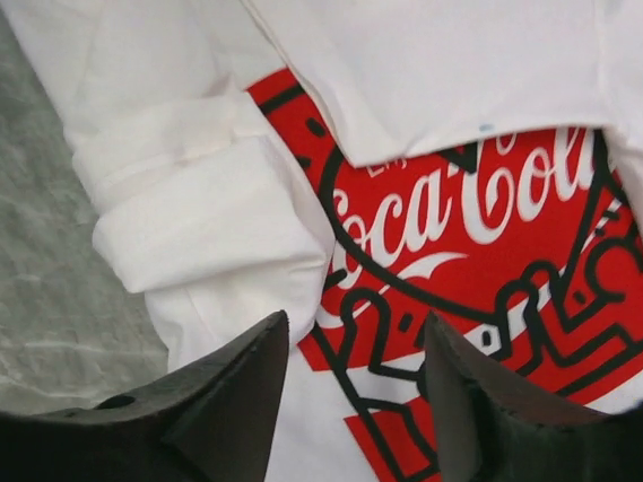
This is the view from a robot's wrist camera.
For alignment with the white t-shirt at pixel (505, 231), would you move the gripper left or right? Easy: right.
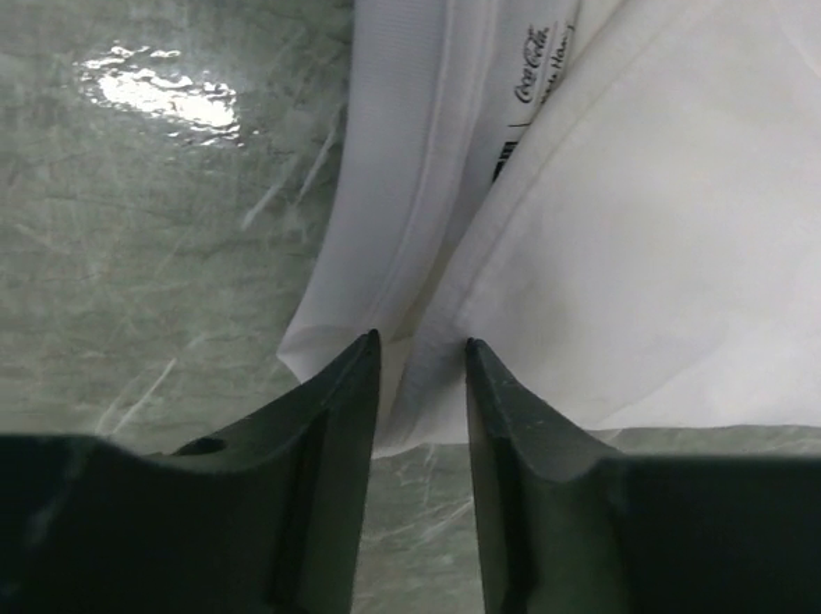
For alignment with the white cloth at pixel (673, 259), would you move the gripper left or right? Easy: right.
